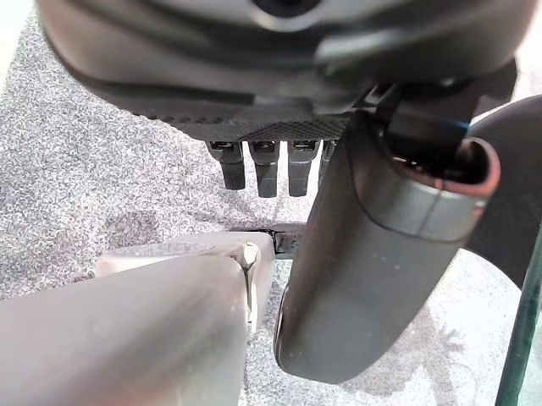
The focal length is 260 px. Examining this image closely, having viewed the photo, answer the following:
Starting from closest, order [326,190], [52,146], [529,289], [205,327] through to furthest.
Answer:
[326,190] → [205,327] → [529,289] → [52,146]

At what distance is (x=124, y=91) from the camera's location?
2.15 inches

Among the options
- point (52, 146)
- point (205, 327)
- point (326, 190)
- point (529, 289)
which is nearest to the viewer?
point (326, 190)

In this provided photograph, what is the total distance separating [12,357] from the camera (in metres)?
0.06

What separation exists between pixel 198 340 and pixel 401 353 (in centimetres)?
52.2

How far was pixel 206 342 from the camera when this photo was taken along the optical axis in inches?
3.86

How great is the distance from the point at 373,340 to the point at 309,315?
19mm

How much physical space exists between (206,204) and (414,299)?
432 mm

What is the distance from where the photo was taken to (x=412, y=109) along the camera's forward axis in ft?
0.17

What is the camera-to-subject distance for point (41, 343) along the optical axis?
67 mm

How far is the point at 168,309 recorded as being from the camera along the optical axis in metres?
0.10

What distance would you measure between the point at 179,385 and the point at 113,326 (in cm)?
2.7

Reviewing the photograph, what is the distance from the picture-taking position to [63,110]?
17.29 inches

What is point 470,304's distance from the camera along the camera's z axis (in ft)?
1.72

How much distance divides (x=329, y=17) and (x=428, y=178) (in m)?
0.03

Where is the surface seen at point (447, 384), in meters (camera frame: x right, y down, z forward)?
(0.320, 0.337, 0.500)

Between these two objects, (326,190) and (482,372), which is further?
(482,372)

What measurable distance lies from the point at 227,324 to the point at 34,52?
61.9cm

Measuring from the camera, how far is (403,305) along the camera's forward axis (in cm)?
6.1

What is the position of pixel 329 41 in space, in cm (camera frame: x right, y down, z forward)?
(0.8, -2.9, 4.3)

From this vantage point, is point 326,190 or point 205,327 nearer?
point 326,190

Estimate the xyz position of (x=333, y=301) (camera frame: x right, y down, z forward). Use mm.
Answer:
(12, 22, 63)
